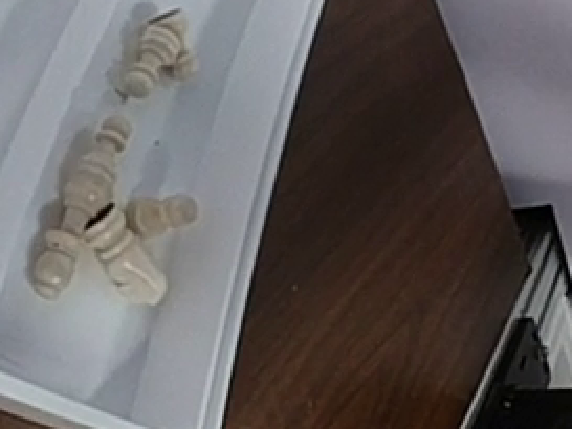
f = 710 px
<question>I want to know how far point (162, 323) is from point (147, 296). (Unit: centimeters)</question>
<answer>About 1.2 centimeters, straight-line.</answer>
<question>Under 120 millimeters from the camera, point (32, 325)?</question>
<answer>no</answer>
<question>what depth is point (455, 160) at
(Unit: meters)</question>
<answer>Depth: 0.487 meters.</answer>
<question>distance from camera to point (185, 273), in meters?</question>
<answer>The camera is 0.258 meters from point (185, 273).</answer>
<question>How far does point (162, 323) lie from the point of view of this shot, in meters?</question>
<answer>0.253 meters from the camera.</answer>
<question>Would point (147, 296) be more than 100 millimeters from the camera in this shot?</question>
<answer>yes</answer>
